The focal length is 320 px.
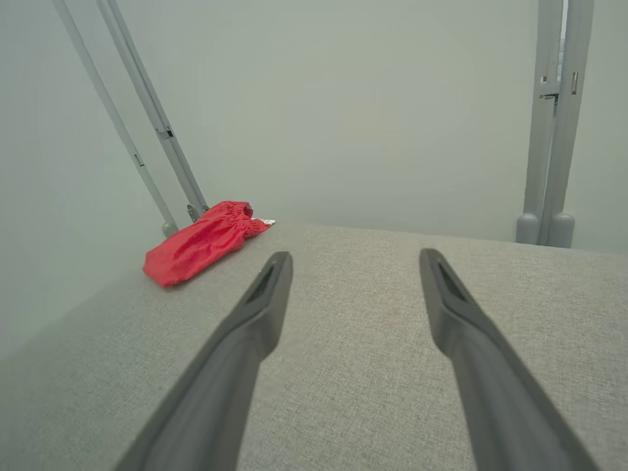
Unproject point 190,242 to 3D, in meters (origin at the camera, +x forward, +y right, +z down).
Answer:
(0.483, -0.176, 0.011)

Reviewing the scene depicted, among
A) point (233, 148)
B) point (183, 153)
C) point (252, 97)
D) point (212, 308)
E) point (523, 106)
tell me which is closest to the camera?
point (212, 308)

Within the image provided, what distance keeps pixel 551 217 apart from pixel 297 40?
622 mm

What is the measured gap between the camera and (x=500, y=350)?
0.067m

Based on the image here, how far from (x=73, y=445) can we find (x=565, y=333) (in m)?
0.413

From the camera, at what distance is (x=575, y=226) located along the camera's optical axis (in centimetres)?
56.9

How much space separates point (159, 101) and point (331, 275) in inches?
33.66

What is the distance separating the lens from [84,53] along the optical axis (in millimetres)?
788

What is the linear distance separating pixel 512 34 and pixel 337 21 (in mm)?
311

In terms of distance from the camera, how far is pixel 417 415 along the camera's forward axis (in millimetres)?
211

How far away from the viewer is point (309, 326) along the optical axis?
0.313 m

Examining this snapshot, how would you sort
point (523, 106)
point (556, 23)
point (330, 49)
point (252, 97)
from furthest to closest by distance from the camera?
point (252, 97), point (330, 49), point (523, 106), point (556, 23)

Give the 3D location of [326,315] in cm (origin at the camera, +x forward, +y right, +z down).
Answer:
(31.9, 1.3, 8.0)

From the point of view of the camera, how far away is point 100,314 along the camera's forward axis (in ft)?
1.465

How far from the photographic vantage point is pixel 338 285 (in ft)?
1.170

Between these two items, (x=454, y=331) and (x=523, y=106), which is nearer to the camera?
(x=454, y=331)

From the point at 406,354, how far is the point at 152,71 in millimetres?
995

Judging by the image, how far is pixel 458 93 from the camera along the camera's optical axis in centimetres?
56.1

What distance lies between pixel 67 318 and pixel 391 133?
2.070ft

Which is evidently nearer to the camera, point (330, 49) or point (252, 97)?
point (330, 49)

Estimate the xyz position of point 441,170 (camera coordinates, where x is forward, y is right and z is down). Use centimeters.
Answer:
(64.7, 26.5, -13.4)

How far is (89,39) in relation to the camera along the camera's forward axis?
79.9 centimetres

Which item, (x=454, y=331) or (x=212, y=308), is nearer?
(x=454, y=331)
